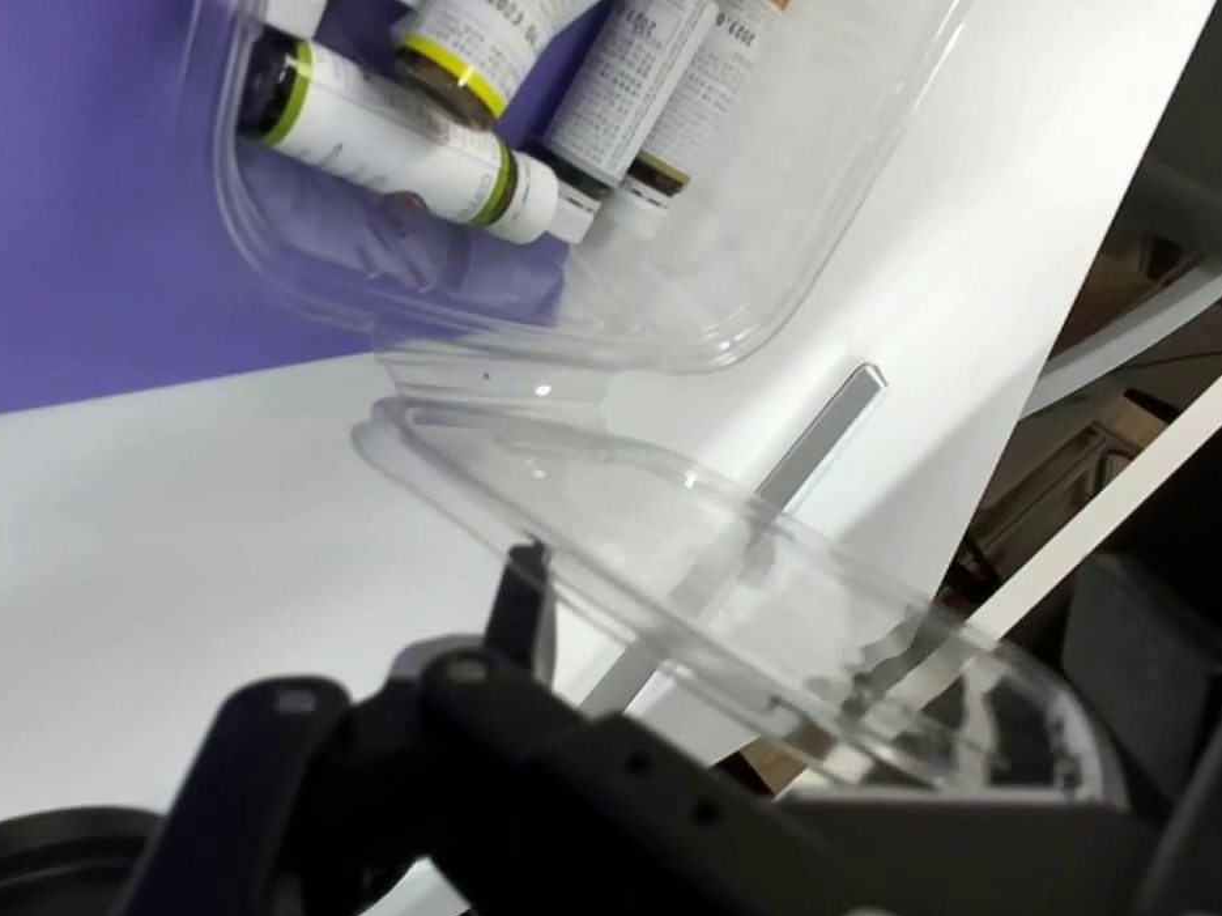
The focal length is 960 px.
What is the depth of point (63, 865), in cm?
32.8
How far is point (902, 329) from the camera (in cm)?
45.8
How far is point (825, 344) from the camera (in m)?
0.427
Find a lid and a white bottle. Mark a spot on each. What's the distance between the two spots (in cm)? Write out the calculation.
Lid: pixel (638, 207), depth ≈ 29.7 cm
White bottle: pixel (620, 89), depth ≈ 24.8 cm
Difference in the image plane ≈ 1.7 cm
Depth difference = 29.7 - 24.8 = 4.9 cm
Distance = sqrt(difference in the image plane^2 + depth difference^2) = sqrt(1.7^2 + 4.9^2) = 5.2 cm
